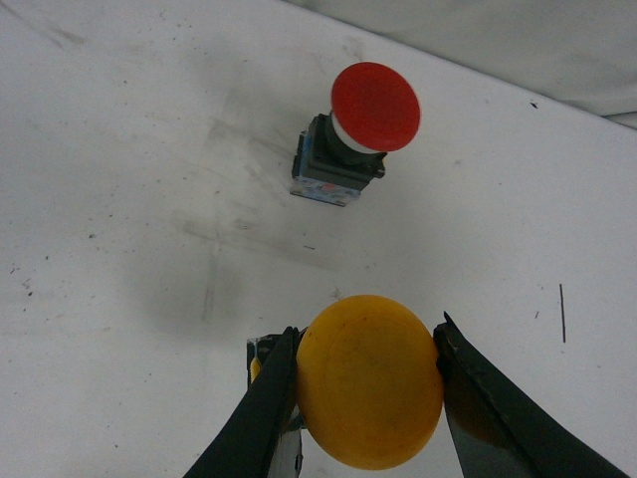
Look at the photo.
[request] Which lies at the greater depth: the yellow button near column 367, row 383 or the red button near column 373, row 106?
[reply] The red button.
[request] Camera-to-pixel column 304, row 238 range?
[reply] 21.0 cm.
[request] What's farther from the viewpoint: pixel column 131, row 220 or pixel column 621, row 288?
[reply] Pixel column 621, row 288.
